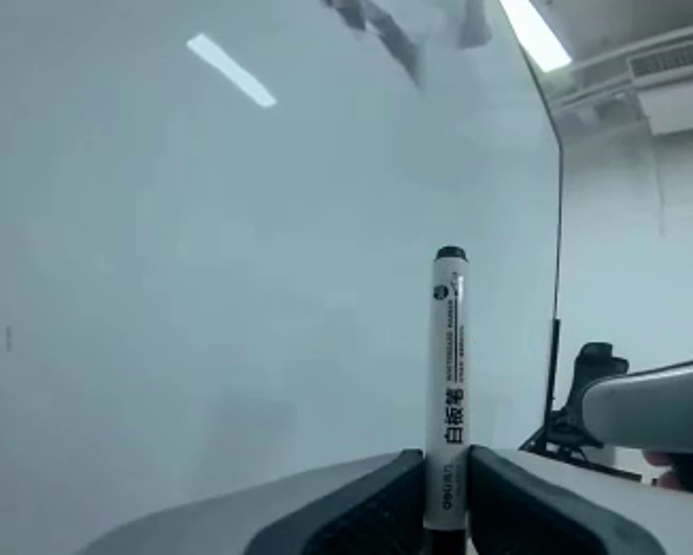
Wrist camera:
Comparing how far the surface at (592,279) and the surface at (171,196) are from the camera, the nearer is the surface at (171,196).
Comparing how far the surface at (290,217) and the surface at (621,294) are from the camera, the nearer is the surface at (290,217).
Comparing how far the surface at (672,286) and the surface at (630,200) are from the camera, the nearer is the surface at (672,286).
